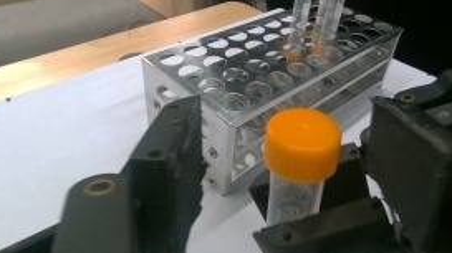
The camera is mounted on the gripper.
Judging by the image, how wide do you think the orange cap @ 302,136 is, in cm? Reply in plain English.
The estimated width of the orange cap @ 302,136 is 2.0 centimeters.

